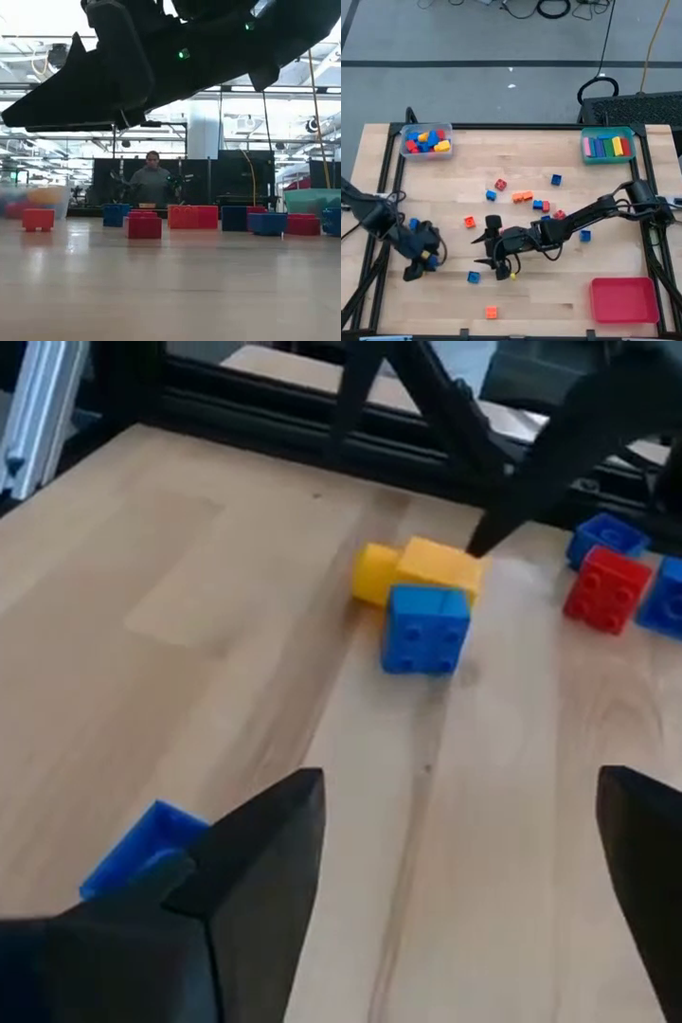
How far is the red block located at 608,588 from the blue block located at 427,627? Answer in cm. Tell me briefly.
Around 10.5 cm, point to point.

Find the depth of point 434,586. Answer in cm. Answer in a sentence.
That's 26.0 cm.

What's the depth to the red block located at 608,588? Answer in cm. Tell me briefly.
About 28.4 cm from the camera.

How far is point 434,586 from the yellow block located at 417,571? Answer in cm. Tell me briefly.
Estimated: 1.0 cm.

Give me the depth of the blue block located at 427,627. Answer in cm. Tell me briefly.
About 24.4 cm from the camera.

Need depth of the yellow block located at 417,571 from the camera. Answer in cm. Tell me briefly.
26.3 cm from the camera.

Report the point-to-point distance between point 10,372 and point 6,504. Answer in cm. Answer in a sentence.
I'd say 13.0 cm.

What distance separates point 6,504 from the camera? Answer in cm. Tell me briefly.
About 32.0 cm from the camera.

